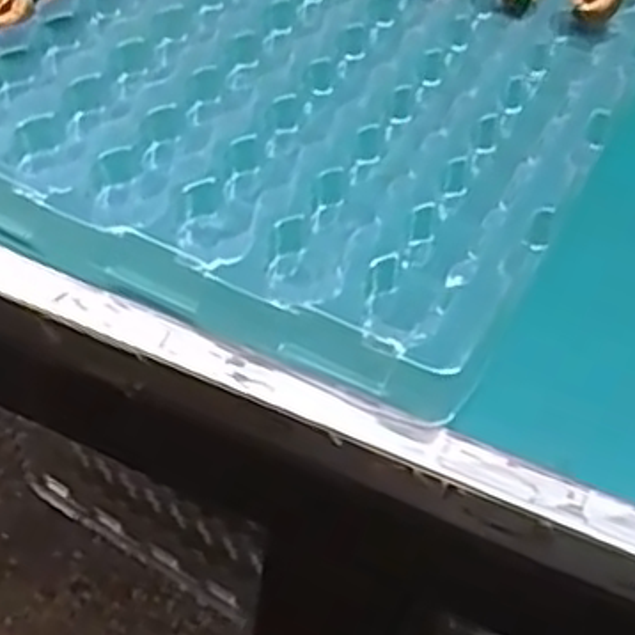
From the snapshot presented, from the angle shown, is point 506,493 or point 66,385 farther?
point 66,385

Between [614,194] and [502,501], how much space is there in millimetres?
167

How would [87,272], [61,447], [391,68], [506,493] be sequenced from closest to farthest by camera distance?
[506,493] → [87,272] → [391,68] → [61,447]

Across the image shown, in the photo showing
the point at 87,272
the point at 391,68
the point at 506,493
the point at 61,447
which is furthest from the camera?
the point at 61,447

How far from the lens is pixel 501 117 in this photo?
43.8cm

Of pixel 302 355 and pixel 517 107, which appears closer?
pixel 302 355

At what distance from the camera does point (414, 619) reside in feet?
3.388

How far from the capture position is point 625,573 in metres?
0.316

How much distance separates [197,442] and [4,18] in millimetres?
218

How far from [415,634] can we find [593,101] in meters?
0.718

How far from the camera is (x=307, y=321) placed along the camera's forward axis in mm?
352

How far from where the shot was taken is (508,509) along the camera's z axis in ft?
1.052

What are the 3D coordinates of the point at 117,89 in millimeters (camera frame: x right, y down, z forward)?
(-84, -96, 434)

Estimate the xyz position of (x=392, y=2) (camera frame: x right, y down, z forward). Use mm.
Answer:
(34, -144, 482)

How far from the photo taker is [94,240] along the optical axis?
14.71 inches

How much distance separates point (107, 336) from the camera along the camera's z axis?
34.9 centimetres

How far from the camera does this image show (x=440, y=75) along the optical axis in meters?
0.459

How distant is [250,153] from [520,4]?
17.3cm

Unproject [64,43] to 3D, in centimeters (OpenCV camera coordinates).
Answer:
(-11.2, -12.1, 45.5)

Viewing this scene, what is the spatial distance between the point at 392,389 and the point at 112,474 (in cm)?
77.4

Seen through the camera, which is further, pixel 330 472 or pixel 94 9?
pixel 94 9

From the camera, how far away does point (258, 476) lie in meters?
0.359
